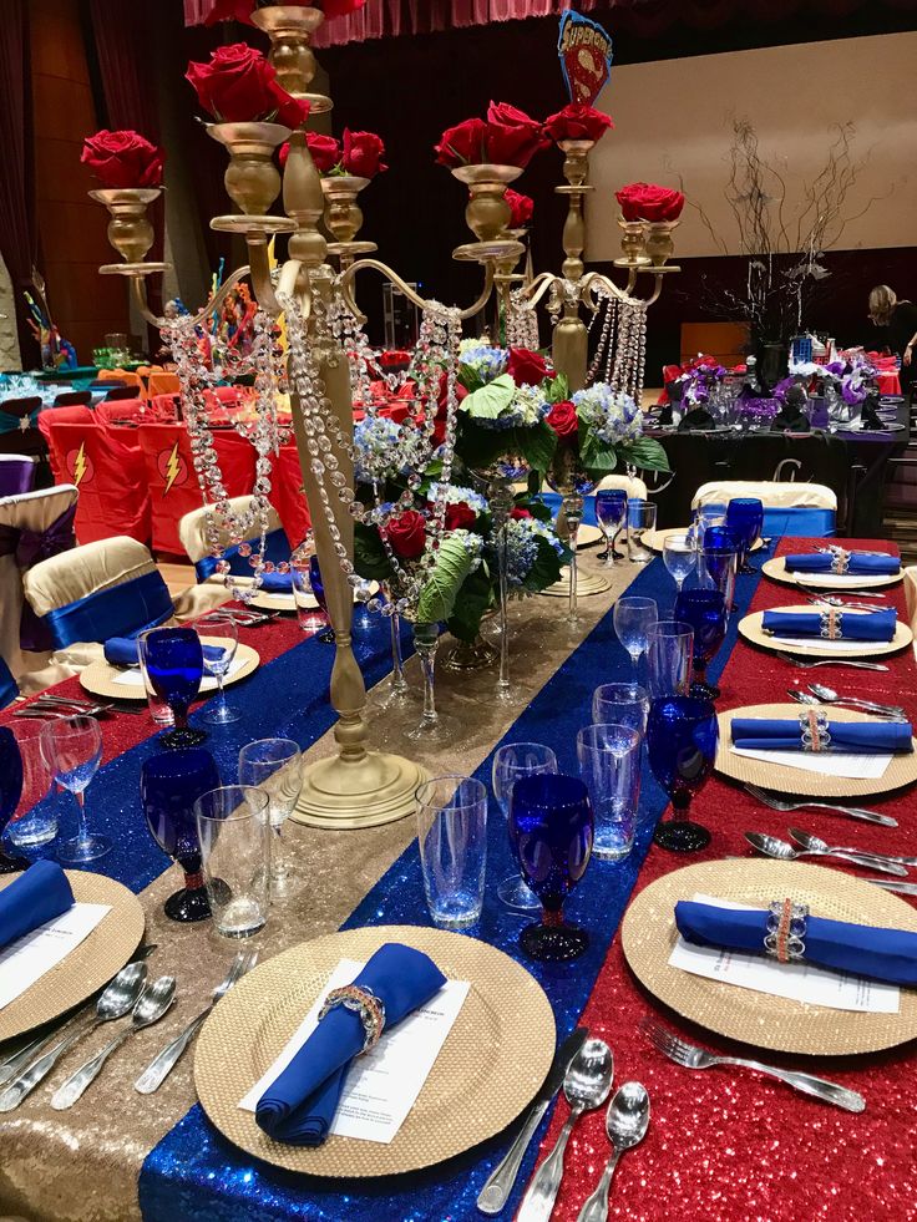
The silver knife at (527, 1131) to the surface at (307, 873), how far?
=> ~0.47 m.
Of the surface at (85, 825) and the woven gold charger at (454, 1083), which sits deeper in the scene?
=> The surface at (85, 825).
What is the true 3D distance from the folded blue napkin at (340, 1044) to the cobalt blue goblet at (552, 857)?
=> ~0.27 m.
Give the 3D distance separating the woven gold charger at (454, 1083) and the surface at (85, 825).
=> ~0.66 m.
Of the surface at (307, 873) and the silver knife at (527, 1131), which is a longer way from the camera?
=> The surface at (307, 873).
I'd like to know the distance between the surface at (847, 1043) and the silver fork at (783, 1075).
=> ~0.06 m.
